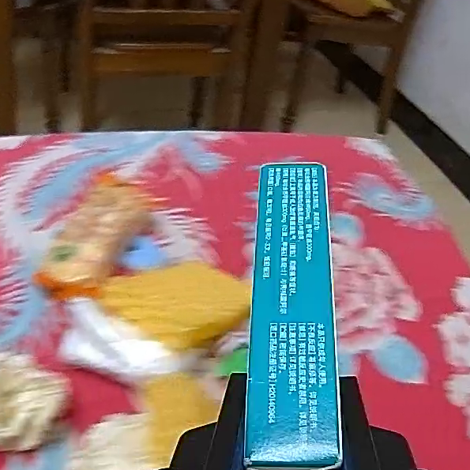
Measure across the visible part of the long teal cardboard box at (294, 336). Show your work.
Physical size: about 1.9 cm
Edge pixels: (249, 336), (336, 336)
Apparent size = 336 - 249 = 87 px
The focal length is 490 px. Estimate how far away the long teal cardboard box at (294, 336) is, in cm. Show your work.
Depth = focal length * physical size / apparent size = 490 * 1.9 / 87 = 10.7 cm
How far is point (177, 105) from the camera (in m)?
1.632
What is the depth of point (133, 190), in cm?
32.0
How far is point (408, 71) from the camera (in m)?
1.765
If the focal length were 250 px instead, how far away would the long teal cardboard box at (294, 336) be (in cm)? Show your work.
Depth = focal length * physical size / apparent size = 250 * 1.9 / 87 = 5.5 cm
